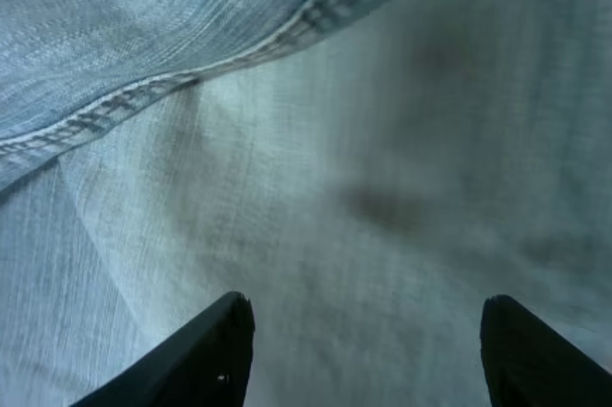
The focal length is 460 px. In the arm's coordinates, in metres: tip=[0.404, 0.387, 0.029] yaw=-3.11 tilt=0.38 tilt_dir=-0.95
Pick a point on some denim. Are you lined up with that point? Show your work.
Denim: at (433, 165)
Going straight down, the gripper lands at: (393, 260)
Offset right in the picture ≈ 0.011 m
Offset up in the picture ≈ 0.028 m
Picture right, in the arm's axes = (cos(yaw), sin(yaw)) = (cos(-3.11), sin(-3.11)) = (-1.000, -0.032)
Picture up, in the arm's axes = (-sin(yaw), cos(yaw)) = (0.032, -1.000)
Move = offset right * picture right + offset up * picture up = 0.011 * (-1.000, -0.032) + 0.028 * (0.032, -1.000) = (-0.010, -0.028) m
Target = tip + move = (0.404, 0.387) + (-0.010, -0.028) = (0.394, 0.359) m
Distance to move = sqrt((-0.010)^2 + (-0.028)^2) = 0.030 m
Lined up (within 0.02 m)? 0.030 >= 0.02, so no
